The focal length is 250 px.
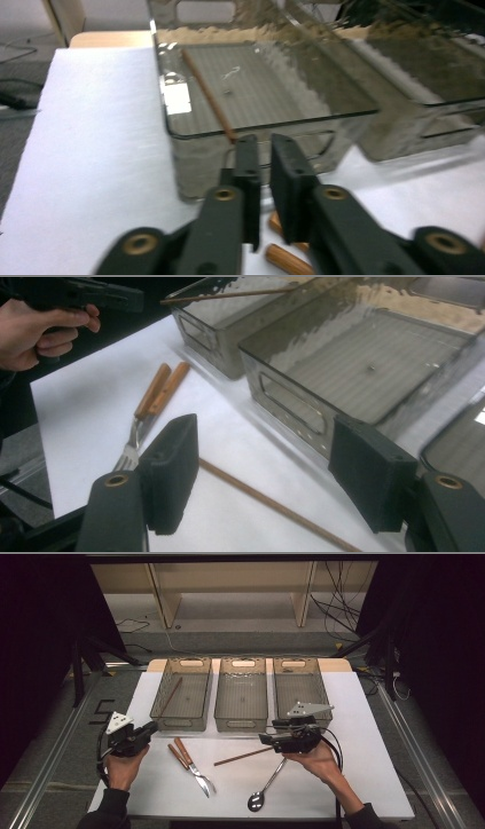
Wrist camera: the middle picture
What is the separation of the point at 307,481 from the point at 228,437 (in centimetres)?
9.5

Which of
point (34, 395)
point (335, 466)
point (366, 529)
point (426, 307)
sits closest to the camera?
point (335, 466)

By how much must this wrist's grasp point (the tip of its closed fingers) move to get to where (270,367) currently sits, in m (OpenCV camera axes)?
(0.016, -0.048, 0.106)

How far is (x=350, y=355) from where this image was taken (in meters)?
0.32

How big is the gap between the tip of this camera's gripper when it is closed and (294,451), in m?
0.14

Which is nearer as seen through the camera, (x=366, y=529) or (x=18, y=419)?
(x=366, y=529)

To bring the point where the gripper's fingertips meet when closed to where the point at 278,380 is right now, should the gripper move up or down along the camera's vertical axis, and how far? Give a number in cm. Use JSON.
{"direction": "up", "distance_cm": 3.6}

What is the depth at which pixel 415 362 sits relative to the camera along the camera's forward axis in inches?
11.53

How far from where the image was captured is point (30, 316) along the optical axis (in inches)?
10.43

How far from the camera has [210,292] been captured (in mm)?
402

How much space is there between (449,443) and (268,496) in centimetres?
16.8

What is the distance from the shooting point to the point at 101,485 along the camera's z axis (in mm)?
63

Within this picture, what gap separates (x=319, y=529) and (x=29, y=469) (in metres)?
1.46

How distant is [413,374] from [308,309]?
14.1 centimetres

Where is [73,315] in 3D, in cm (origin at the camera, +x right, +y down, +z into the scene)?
(-19.0, -11.2, 27.9)

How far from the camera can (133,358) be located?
16.40 inches

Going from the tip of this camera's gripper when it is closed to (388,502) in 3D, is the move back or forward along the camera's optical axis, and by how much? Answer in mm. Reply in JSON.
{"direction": "back", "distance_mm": 41}

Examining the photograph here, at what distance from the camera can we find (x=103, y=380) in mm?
390

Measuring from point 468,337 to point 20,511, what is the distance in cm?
150.0

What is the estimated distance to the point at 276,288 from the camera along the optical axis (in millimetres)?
479

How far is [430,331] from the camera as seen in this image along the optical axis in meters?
0.32

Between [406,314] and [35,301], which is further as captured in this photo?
[406,314]

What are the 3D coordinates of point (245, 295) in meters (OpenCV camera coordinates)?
(0.006, -0.212, 0.445)

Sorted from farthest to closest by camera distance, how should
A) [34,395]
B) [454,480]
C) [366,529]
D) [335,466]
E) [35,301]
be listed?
[34,395]
[35,301]
[366,529]
[335,466]
[454,480]

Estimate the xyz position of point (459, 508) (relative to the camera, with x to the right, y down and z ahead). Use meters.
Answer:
(0.049, 0.021, 0.056)

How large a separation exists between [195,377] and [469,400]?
316 mm

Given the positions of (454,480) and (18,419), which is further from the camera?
(18,419)
